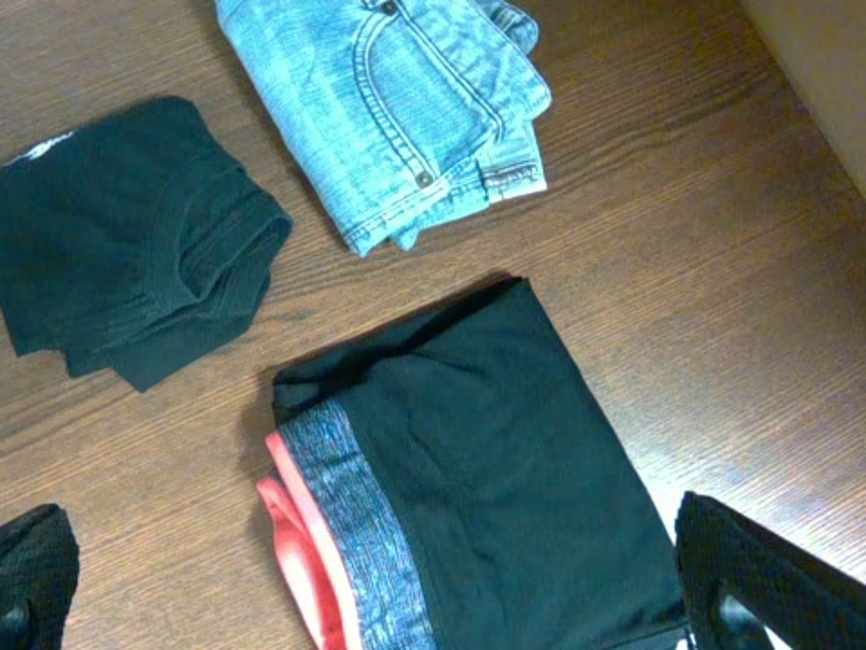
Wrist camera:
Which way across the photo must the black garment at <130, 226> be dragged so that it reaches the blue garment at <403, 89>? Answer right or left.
Right
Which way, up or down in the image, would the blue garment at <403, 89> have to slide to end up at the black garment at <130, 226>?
Down
